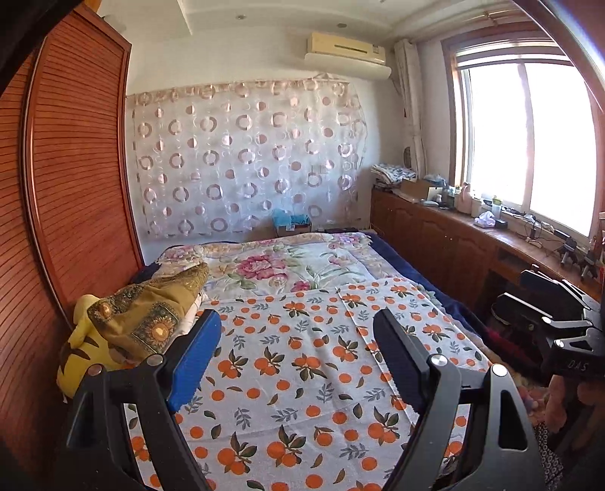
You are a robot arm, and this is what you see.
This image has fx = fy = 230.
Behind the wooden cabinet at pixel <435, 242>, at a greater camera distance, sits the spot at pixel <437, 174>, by twenty-eight centimetres.
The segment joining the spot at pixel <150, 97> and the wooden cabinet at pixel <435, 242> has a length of two hundred sixty-nine centimetres.
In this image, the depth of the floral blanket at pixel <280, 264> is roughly one hundred twenty-five centimetres.
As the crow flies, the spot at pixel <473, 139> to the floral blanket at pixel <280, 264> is one hundred eighty-nine centimetres.
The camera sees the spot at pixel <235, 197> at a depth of two hundred three centimetres.
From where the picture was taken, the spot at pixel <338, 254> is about one hundred thirty-seven centimetres away.
